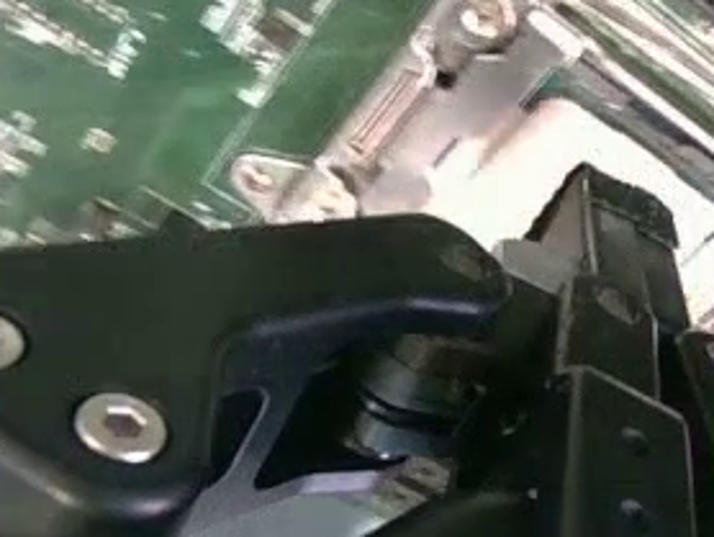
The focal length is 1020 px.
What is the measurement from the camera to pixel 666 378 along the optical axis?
0.12 m

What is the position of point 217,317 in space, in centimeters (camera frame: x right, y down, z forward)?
(-1.2, 0.4, 9.2)

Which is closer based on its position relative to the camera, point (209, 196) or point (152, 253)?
point (152, 253)

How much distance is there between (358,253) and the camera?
109mm

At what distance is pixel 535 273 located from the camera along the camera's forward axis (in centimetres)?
13.1

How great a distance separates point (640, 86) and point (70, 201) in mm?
107

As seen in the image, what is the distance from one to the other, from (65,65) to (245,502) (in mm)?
103

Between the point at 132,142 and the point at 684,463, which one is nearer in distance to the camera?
the point at 684,463

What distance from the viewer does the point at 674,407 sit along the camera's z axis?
11.6 cm

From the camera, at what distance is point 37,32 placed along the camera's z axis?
181mm

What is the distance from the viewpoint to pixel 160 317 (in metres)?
0.09

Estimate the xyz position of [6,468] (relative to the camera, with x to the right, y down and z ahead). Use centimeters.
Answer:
(-2.3, 1.3, 7.2)

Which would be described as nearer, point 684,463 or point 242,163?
point 684,463

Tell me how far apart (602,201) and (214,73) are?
0.07m

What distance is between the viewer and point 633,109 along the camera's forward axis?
6.53 inches

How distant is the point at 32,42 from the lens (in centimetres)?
18.2

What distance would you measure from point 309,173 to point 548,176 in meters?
0.04

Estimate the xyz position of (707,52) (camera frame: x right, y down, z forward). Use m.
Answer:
(0.057, -0.035, 0.160)

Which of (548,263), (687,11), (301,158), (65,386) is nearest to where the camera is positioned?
(65,386)

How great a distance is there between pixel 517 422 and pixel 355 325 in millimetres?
23

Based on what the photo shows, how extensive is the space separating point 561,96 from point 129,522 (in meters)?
0.11

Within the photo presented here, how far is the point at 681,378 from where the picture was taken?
0.386ft

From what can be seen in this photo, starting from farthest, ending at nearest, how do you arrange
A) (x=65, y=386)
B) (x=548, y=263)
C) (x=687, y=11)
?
(x=687, y=11), (x=548, y=263), (x=65, y=386)
